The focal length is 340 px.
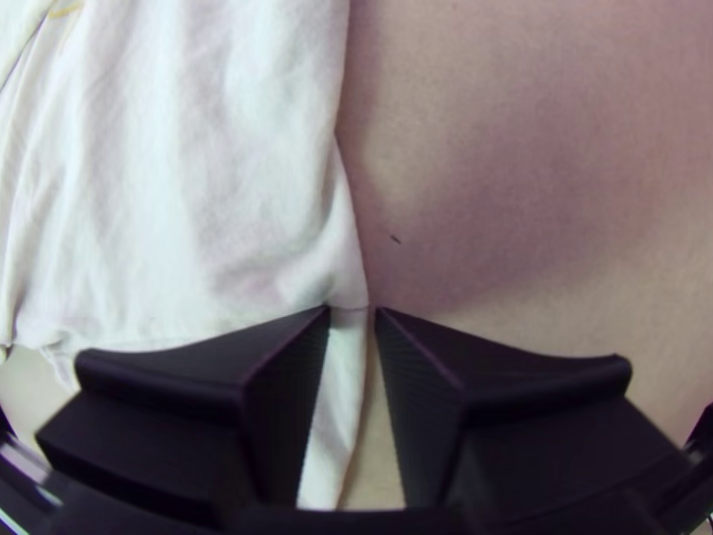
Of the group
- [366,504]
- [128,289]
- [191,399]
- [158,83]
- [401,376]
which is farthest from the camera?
[366,504]

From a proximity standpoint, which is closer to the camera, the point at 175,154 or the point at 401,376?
the point at 401,376

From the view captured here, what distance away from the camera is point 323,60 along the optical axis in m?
0.09

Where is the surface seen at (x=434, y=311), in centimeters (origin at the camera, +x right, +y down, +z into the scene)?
(2.6, 1.5, 11.4)

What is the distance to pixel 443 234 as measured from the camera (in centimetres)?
10.6

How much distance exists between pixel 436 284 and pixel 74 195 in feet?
0.55

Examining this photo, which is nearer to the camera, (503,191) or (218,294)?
(503,191)

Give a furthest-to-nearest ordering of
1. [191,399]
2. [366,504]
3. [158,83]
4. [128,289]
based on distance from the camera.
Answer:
[366,504], [128,289], [158,83], [191,399]

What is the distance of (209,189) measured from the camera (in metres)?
0.11

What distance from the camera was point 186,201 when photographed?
111 mm

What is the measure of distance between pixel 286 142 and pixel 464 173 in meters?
0.06

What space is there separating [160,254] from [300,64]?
0.09 m

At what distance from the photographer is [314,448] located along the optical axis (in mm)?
137

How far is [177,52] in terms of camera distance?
0.315 ft

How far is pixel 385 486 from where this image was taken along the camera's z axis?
0.471ft

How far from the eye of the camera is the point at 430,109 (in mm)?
95

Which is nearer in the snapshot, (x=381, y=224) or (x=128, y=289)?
(x=381, y=224)

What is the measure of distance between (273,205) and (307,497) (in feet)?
0.49

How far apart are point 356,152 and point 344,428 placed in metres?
0.11

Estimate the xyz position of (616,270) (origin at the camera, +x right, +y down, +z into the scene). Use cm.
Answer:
(9.7, 0.5, 10.0)

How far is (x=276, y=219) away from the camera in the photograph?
0.11 metres

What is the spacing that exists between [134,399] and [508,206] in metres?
0.11

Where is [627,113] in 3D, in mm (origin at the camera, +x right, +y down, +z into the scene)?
(98, -51, 84)
